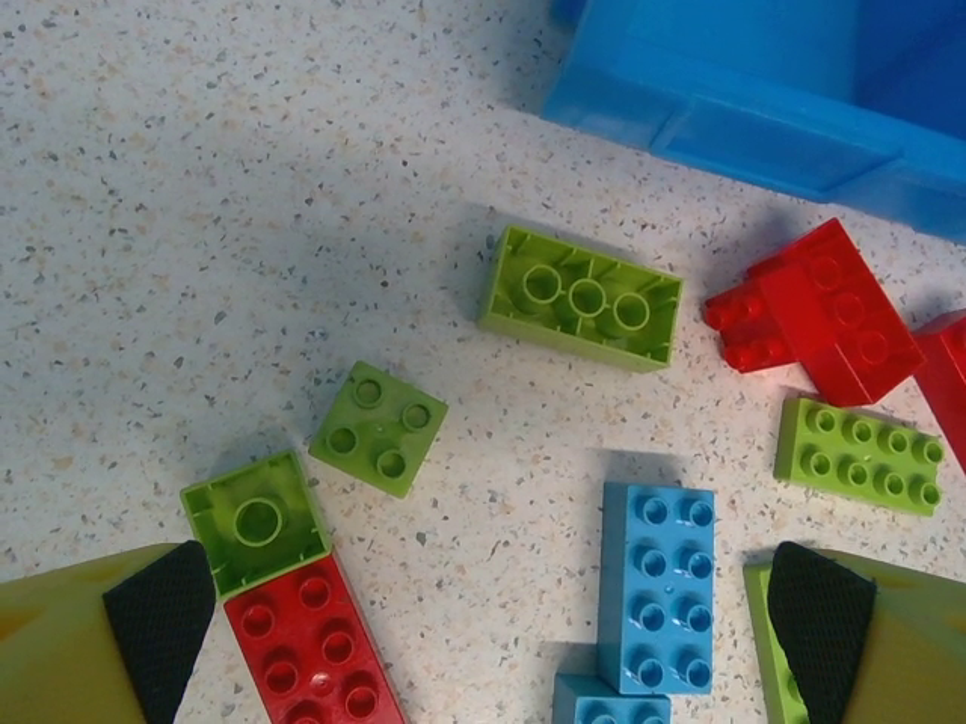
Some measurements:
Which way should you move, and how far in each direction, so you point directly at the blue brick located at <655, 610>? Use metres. right 0.051 and down 0.079
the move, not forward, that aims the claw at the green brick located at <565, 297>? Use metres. right 0.024 and up 0.004
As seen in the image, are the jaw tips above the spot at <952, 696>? Yes
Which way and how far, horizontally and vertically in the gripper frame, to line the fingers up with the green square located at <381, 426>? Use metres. left 0.033 and down 0.024
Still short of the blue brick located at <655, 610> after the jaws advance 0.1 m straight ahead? No
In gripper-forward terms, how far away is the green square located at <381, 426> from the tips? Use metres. 0.079
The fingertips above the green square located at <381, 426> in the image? No
